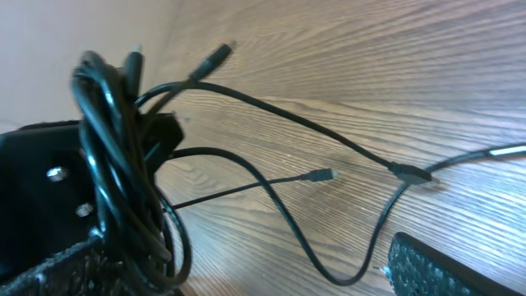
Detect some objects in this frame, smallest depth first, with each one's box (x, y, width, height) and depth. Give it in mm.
black cable: [72, 52, 119, 242], 90 mm
black cable: [136, 81, 295, 103], 244 mm
black cable: [171, 169, 164, 41], 325 mm

